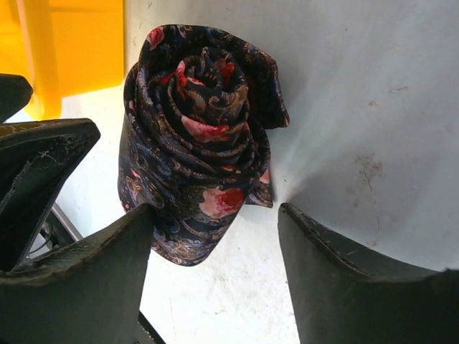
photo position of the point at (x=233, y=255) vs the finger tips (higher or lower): Lower
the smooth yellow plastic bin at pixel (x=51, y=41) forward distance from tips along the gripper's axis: 69 mm
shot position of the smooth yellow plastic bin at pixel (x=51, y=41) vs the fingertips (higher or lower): Higher
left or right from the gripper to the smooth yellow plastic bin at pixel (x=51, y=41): Left
